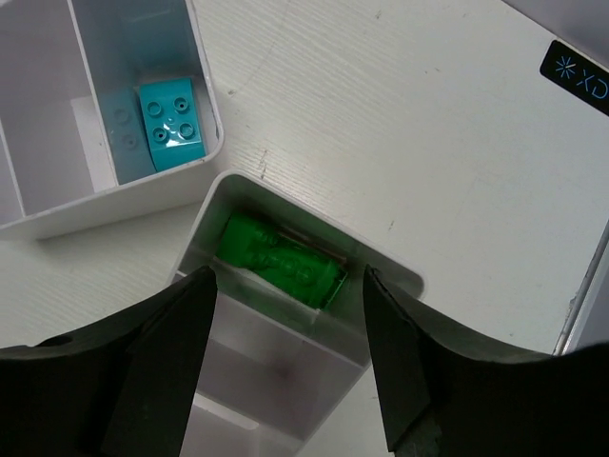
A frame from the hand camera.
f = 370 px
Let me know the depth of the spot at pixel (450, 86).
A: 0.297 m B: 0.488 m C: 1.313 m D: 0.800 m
A
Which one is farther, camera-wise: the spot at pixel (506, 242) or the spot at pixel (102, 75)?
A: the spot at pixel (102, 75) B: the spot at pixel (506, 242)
B
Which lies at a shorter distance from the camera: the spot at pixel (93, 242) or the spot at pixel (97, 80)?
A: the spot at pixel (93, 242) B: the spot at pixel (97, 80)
B
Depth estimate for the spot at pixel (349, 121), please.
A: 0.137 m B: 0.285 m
B
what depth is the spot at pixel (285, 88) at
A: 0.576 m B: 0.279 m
B
